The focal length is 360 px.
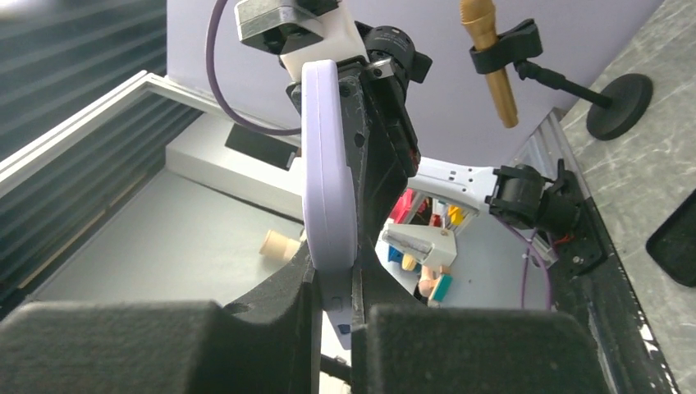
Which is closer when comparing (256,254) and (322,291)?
(322,291)

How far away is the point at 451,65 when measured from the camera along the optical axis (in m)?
0.736

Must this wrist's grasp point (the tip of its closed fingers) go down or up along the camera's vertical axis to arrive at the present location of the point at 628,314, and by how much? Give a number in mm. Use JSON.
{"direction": "down", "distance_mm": 126}

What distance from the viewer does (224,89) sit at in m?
0.872

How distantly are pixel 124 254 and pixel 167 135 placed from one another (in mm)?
1200

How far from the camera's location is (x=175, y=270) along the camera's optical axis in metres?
2.932

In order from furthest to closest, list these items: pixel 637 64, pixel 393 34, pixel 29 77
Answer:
1. pixel 29 77
2. pixel 637 64
3. pixel 393 34

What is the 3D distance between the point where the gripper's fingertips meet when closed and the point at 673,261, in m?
0.443

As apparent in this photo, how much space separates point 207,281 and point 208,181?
3.569 feet

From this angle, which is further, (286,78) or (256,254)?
(256,254)

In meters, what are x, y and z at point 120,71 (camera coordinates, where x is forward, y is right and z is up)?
(2.480, -1.648, 0.869)

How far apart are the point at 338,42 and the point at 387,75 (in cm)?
3.9

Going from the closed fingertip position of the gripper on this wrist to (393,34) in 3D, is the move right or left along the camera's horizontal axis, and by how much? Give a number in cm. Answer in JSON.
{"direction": "right", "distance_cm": 4.1}

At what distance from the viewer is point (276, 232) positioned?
3.157 m

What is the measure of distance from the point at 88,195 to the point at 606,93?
3.277 m

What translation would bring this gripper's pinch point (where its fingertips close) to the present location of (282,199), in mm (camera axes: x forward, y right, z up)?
(3374, -702, -26)

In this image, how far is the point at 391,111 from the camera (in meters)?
0.253

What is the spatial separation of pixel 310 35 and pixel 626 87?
1.844 ft

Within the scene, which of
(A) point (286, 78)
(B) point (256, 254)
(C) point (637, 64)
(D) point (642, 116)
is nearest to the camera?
(D) point (642, 116)

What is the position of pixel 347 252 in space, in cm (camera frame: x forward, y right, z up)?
(10.0, -0.2, -1.6)

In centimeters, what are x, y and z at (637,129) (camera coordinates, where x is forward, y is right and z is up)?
(51.9, 41.7, 9.7)

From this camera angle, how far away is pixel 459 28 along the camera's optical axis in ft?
2.255

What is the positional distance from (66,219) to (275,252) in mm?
1553

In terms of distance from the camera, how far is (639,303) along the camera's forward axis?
0.419 metres

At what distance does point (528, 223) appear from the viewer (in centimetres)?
54.5

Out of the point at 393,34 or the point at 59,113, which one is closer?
the point at 393,34

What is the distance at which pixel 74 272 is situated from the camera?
2.700 metres
